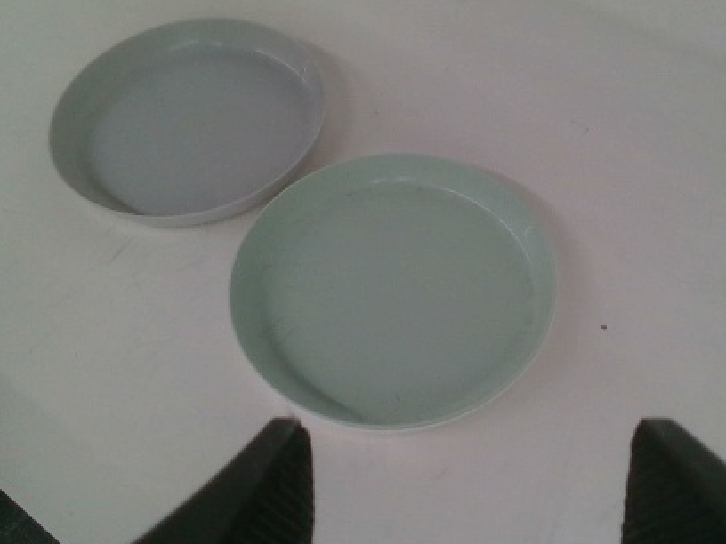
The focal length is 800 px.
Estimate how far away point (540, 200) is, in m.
0.498
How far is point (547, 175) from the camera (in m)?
0.507
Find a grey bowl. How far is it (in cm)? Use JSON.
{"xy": [189, 116], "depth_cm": 55.9}
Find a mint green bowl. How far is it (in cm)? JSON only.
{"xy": [392, 287], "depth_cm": 46.6}
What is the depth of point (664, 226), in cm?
48.4
